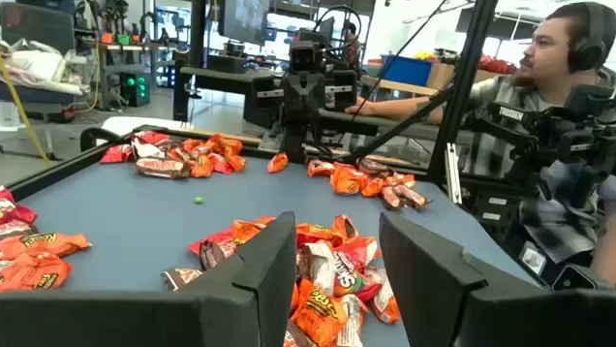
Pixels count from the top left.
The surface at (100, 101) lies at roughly 3.99 meters from the camera.
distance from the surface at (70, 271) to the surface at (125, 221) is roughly 0.11 meters
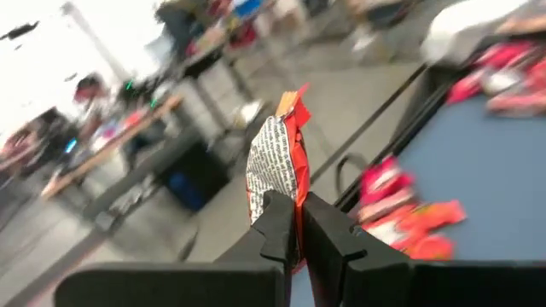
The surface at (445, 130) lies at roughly 0.48 meters from the camera.
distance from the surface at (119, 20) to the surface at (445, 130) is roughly 4.00 meters
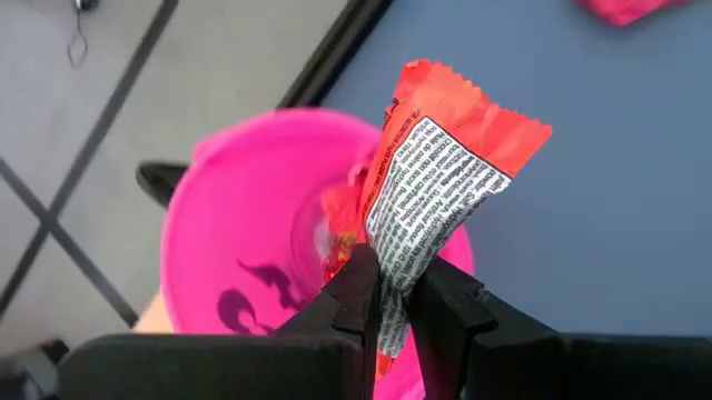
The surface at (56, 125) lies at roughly 1.51 meters from the camera.
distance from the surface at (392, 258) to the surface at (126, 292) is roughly 1.67 meters
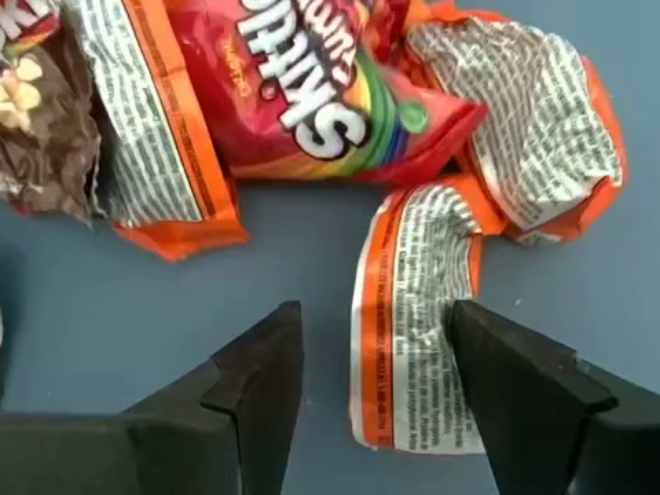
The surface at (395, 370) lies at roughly 0.10 meters from the camera.
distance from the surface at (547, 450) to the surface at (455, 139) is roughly 0.07 meters
